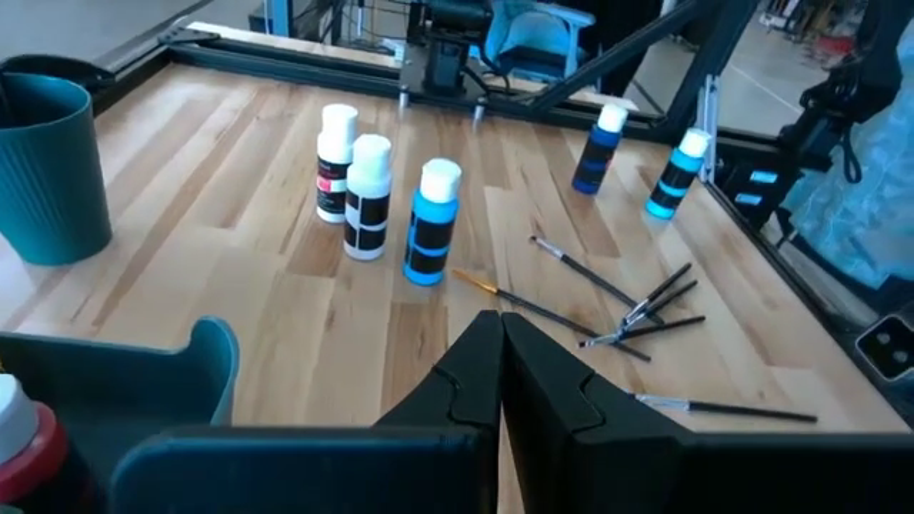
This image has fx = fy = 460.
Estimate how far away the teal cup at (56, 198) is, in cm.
30.8
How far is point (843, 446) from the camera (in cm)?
3.5
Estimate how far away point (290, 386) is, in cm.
28.3
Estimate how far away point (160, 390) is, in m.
0.236
